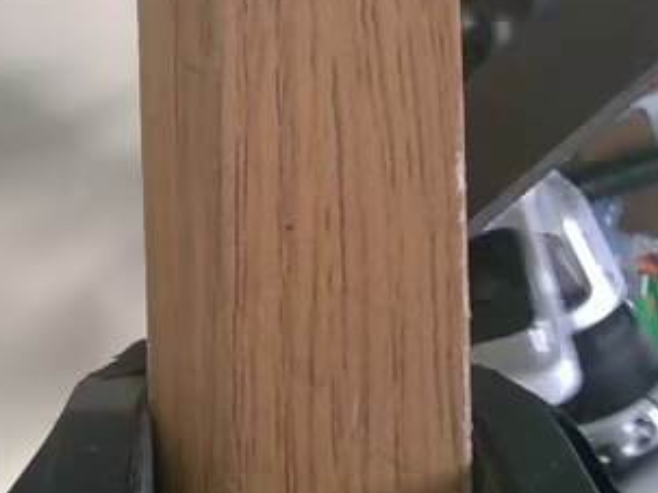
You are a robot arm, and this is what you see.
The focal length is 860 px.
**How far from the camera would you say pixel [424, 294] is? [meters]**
0.073 m

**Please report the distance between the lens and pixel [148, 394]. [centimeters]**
8.1 cm

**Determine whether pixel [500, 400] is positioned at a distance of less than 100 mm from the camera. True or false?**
true

